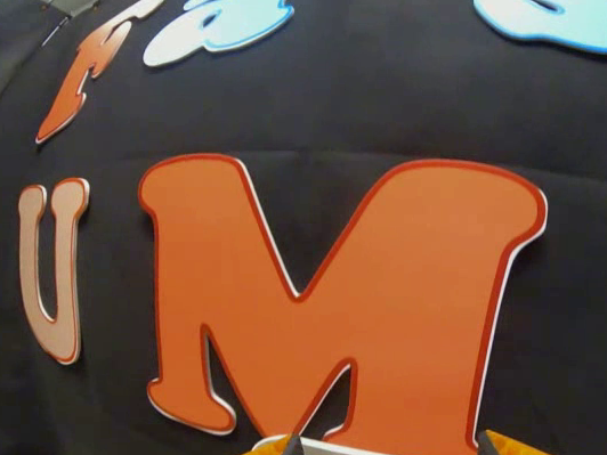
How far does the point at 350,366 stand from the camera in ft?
0.810

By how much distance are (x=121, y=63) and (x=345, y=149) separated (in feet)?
1.392

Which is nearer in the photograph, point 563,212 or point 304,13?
point 563,212

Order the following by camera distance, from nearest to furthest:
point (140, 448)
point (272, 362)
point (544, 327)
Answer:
1. point (544, 327)
2. point (272, 362)
3. point (140, 448)

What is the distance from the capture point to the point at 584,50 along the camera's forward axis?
21.5cm

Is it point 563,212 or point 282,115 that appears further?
point 282,115

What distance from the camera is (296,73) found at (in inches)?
12.38

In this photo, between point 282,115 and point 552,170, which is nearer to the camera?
point 552,170

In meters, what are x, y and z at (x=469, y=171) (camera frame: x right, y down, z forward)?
(0.112, -0.047, 0.232)

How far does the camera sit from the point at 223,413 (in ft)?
0.964

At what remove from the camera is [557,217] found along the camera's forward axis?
21.1 cm

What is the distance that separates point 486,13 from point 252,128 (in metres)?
0.247

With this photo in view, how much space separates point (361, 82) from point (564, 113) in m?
0.168

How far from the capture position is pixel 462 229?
0.227 meters

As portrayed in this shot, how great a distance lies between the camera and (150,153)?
368 millimetres

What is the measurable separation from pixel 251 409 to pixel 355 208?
0.212 meters

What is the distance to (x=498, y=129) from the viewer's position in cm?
23.9

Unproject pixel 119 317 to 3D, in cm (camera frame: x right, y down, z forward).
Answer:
(-20.8, 10.0, 35.4)

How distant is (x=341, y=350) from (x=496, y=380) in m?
0.120

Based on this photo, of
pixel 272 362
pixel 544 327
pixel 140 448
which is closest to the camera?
pixel 544 327

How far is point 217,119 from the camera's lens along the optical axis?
33.8 centimetres

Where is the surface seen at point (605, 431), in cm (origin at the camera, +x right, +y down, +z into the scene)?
(23.9, 18.5, 17.4)

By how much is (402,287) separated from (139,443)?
1.349ft
